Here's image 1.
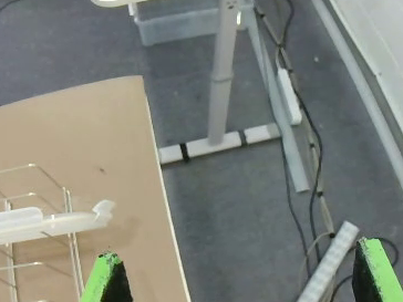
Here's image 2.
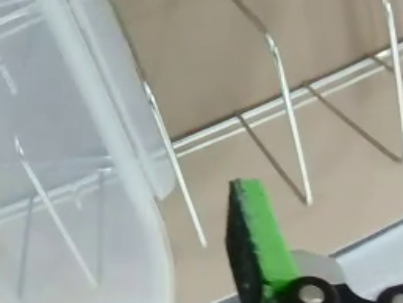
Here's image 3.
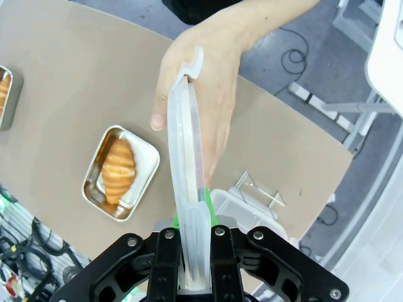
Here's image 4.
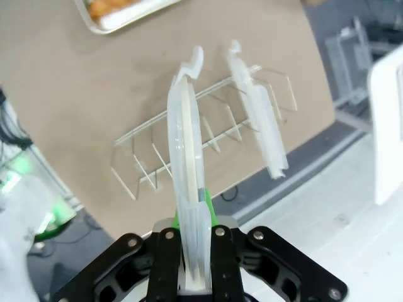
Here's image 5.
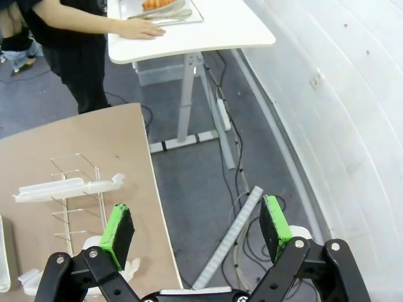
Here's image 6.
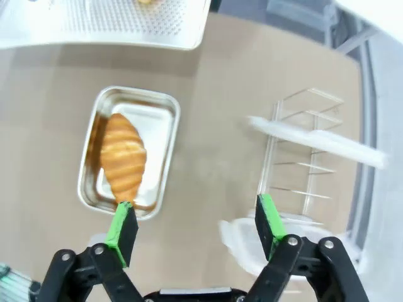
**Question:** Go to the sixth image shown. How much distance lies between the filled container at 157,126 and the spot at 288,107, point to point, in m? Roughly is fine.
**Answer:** About 0.2 meters, straight-line.

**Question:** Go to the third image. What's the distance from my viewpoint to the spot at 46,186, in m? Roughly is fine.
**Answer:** Depth: 0.5 meters.

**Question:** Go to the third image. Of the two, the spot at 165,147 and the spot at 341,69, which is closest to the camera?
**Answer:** The spot at 165,147, it seems.

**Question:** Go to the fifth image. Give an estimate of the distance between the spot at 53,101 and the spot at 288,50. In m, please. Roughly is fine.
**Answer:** Straight line: 1.9 meters.

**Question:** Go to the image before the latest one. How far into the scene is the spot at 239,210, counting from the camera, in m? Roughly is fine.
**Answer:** It's 1.4 meters away.

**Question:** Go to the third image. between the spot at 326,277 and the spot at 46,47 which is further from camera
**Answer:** Probably the spot at 46,47.

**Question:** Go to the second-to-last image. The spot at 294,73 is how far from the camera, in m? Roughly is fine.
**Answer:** 1.2 meters.

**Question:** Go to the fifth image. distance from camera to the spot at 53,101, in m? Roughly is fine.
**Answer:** The spot at 53,101 sits about 1.6 meters away.

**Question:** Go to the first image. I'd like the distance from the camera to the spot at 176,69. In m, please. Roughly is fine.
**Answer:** It's 1.8 meters away.

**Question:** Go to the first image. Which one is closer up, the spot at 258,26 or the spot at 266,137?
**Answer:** Looks like the spot at 266,137.

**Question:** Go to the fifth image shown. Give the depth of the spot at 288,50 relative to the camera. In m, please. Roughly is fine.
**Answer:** Estimated at 1.2 meters.

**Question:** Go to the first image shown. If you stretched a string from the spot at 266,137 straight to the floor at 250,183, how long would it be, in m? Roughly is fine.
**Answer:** It comes to 0.2 meters.

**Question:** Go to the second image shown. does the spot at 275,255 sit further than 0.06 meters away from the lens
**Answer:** Yes

